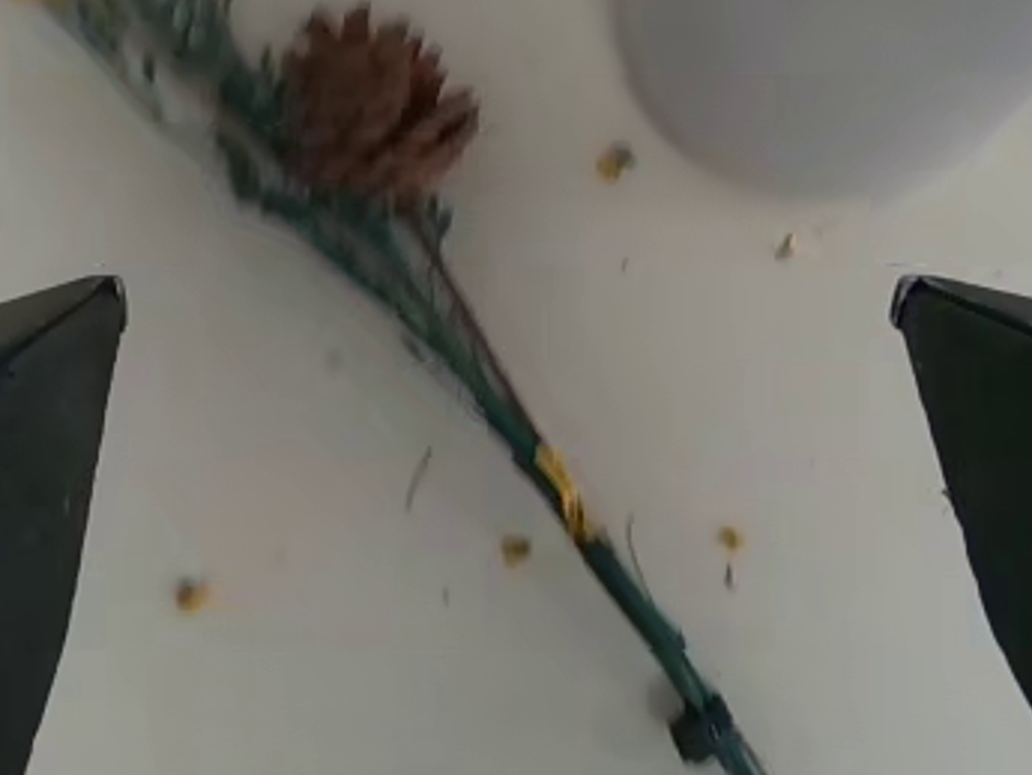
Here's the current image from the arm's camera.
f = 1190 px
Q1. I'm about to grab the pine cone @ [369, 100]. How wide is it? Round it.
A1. Around 0.04 meters across.

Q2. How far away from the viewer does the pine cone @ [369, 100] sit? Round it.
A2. The camera is 0.23 meters from the pine cone @ [369, 100].

